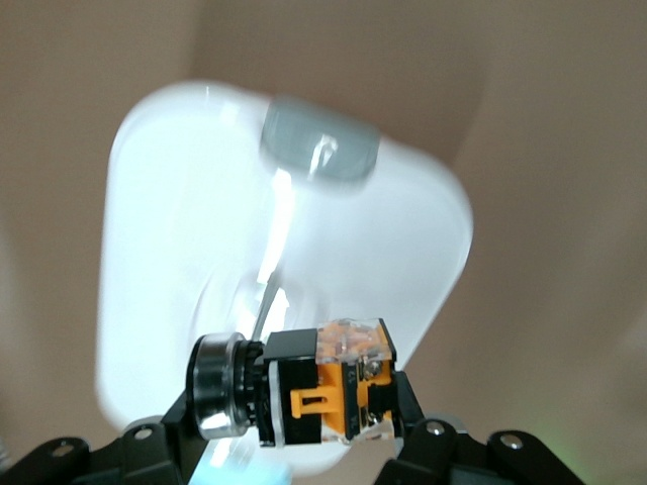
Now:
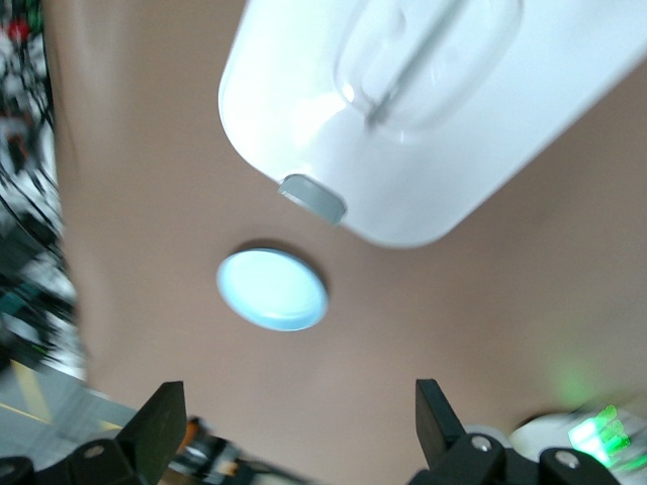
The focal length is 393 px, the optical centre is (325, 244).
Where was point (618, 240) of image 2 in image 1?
[532, 358]
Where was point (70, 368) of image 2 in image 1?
out of view
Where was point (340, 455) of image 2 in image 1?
out of view
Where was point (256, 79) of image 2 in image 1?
[127, 379]
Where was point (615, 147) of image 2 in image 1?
[491, 292]
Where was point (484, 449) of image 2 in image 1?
on the gripper
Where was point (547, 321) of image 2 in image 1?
hidden
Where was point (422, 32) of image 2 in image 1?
[255, 324]
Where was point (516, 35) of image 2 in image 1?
[334, 311]
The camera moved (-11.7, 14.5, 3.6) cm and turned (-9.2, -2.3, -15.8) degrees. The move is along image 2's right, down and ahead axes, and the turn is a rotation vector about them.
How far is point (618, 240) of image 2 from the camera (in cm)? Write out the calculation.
Match in image 1: (532, 358)
Lens distortion: small
Without the rotation = (532, 358) rotated by (9.2, 2.3, 15.8) degrees = (513, 347)
Shift in y = 347 - 240 = 107 px
Pixels from centre = 347 - 244 = 103 px
Depth = (focal length * move down - pixels from centre * move ahead) / shift = (393 * 14.5 - 103 * 3.6) / 107 = (5698.5 - 370.8) / 107 = 5327.7 / 107 = 49.8 cm
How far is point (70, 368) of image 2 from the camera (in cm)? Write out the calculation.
Match in image 1: out of view, so can't triangulate
Estimated depth ~ 102.3 cm
